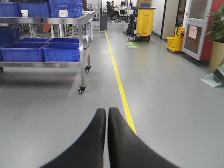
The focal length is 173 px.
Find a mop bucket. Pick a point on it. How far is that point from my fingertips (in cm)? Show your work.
Where the fingertips would meet: at (108, 119), depth ≈ 12.0 cm
Mop bucket: at (174, 43), depth ≈ 386.1 cm
Forward = object depth - fingertip depth = 386.1 - 12.0 = 374.1 cm
Right of the fingertips ≈ 145.9 cm
Down from the fingertips ≈ -75.7 cm
Distance = √(forward² + right² + down²) = √(374.1² + 145.9² + (-75.7)²) = 408.6 cm
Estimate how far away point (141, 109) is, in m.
1.87
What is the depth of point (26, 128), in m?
1.55
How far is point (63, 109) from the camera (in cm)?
183.6
